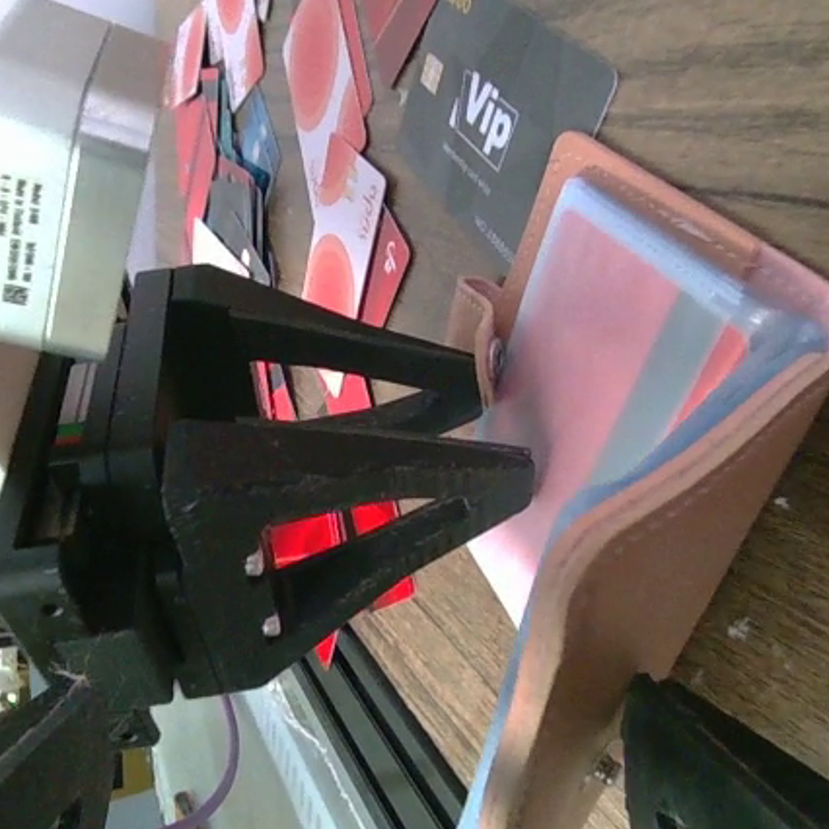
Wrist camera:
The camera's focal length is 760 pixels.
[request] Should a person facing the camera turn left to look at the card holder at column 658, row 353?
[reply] yes
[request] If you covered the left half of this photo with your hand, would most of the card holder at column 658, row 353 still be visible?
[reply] yes
